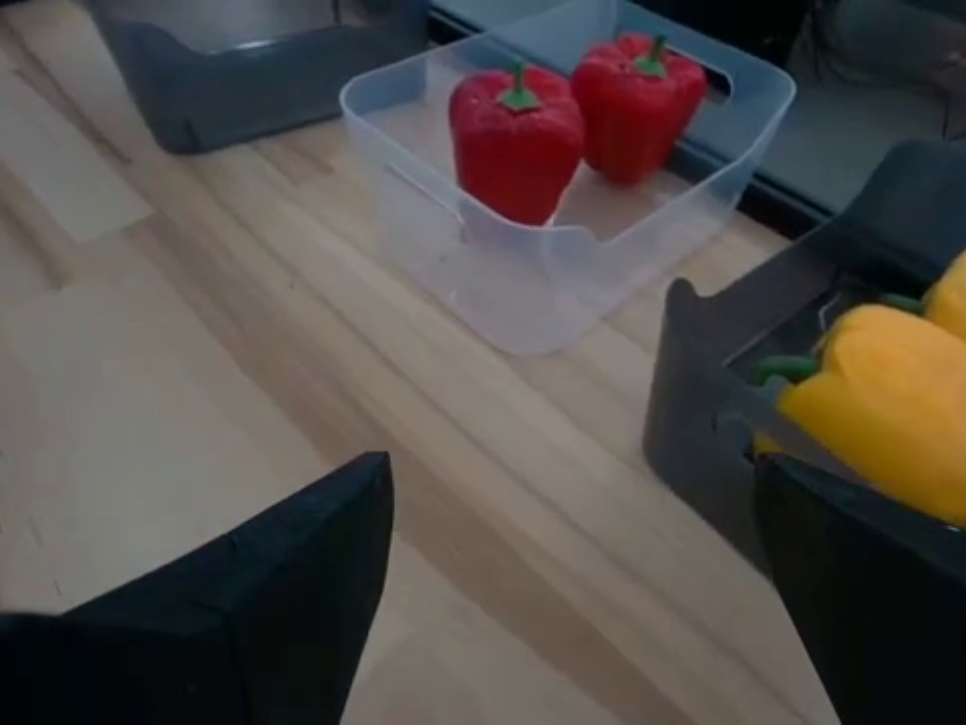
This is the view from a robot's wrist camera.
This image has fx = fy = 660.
camera frame: the location of the green stem at pixel (516, 99) relative to the yellow-pepper bin at pixel (904, 403), as left/right, up/down, forward/back distances? [cm] A rough figure will do.
12 centimetres left, then 14 centimetres up, then 10 centimetres forward
Which way, left or right, should the red pepper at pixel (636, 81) be dragged across the image to reach the yellow-pepper bin at pixel (904, 403)?
right
The yellow-pepper bin at pixel (904, 403) doesn't move. Which direction in the frame, up or down, does the red pepper have to travel to reach it?
down
